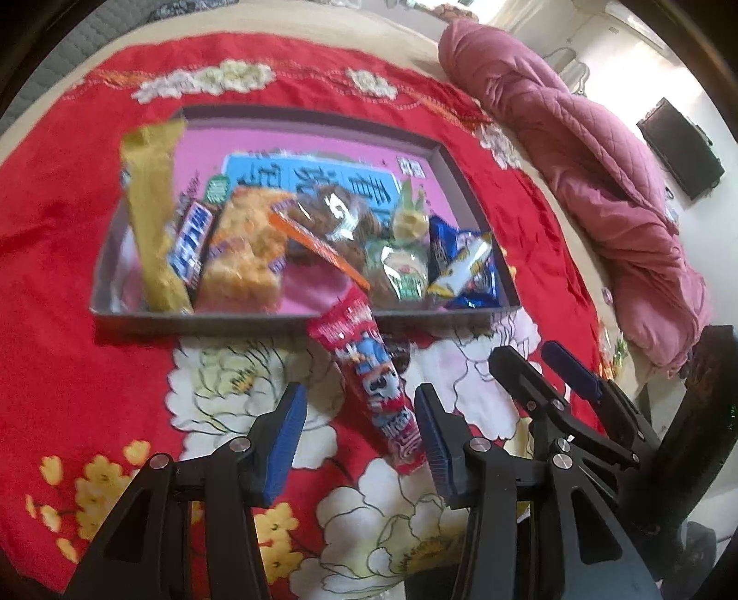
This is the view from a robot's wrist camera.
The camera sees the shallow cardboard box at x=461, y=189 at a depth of 28 centimetres.
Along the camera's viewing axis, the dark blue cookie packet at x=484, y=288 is 22 centimetres out.
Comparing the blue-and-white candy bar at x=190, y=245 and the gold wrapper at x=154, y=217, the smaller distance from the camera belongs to the gold wrapper.
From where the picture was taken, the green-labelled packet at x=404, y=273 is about 19 centimetres away.
